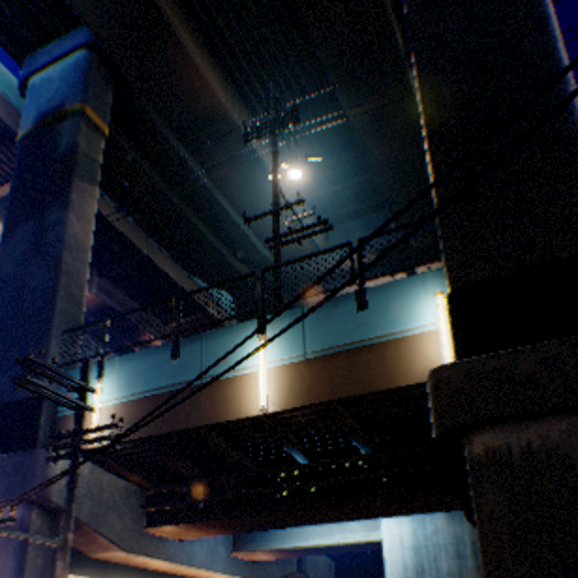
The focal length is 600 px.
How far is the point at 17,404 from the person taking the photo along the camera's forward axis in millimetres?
16007

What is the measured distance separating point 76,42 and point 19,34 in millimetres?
2529

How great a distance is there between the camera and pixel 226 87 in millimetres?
26173

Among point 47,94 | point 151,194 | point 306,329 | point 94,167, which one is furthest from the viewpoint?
point 151,194

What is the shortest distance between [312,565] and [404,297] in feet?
64.5

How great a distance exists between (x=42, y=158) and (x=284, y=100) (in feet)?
35.2

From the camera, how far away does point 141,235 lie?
33.6 metres

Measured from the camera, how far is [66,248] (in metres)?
18.9

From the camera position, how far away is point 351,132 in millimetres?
28937

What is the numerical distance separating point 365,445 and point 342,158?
58.3 feet

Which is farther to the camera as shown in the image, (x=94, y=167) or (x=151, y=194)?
(x=151, y=194)

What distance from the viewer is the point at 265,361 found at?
46.2 feet

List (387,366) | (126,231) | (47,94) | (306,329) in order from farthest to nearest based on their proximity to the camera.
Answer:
(126,231) → (47,94) → (306,329) → (387,366)

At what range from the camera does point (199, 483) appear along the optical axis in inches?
659

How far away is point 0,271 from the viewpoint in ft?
64.0

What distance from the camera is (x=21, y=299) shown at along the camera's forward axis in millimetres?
18315

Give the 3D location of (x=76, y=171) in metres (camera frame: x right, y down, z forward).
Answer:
(-7.14, -3.70, 20.62)

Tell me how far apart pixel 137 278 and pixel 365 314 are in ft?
80.2

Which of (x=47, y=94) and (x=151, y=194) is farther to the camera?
(x=151, y=194)

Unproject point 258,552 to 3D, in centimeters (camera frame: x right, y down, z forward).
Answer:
(-118, 1005, 2136)

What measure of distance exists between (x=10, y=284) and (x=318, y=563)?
65.2ft

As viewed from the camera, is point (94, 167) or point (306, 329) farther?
point (94, 167)

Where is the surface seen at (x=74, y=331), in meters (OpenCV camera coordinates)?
(-6.37, 1.31, 17.39)
